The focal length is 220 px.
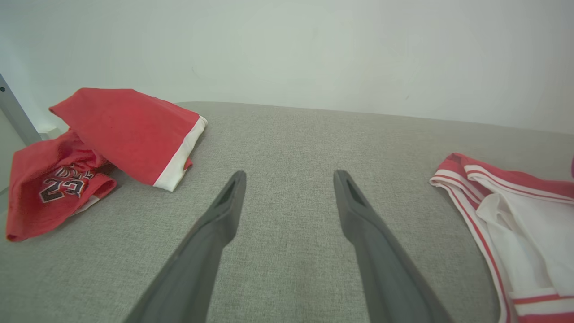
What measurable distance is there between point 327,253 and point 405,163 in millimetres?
172

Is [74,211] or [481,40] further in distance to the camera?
[481,40]

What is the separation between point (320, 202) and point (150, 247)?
162 mm

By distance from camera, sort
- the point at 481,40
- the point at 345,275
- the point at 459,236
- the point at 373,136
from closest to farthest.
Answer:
the point at 345,275 → the point at 459,236 → the point at 373,136 → the point at 481,40

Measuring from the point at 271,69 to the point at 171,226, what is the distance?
491mm

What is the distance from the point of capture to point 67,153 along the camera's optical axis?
0.215 meters

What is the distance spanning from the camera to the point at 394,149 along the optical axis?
1.003ft

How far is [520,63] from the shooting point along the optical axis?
1.639 ft

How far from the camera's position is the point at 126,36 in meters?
0.548

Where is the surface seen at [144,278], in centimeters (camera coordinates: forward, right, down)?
(16.8, -11.2, 8.5)

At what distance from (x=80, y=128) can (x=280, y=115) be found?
28.1 centimetres

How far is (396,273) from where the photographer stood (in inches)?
2.40

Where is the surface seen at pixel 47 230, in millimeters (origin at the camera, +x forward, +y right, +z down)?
(187, -218, 54)

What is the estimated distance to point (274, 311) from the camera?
0.154 m

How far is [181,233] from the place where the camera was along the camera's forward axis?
197mm

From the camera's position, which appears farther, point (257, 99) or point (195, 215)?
point (257, 99)

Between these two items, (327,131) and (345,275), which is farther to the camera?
(327,131)

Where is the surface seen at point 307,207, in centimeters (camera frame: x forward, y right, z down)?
(22.0, 2.2, 3.6)

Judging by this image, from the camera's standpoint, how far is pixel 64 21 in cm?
53.5

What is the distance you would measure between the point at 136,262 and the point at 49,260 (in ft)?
0.260

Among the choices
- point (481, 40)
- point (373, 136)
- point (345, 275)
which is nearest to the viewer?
point (345, 275)

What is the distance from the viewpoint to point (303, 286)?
166mm

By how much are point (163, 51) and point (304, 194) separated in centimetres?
59.0
